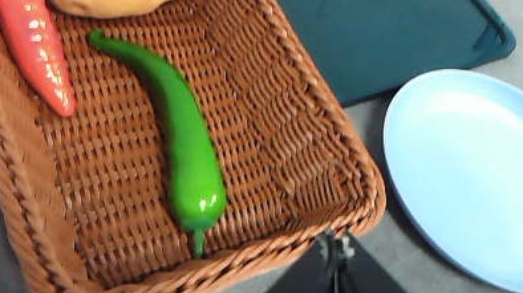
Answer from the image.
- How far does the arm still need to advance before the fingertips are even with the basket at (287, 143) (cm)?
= 25.5
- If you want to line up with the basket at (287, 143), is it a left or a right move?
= left
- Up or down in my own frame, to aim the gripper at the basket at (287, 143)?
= down
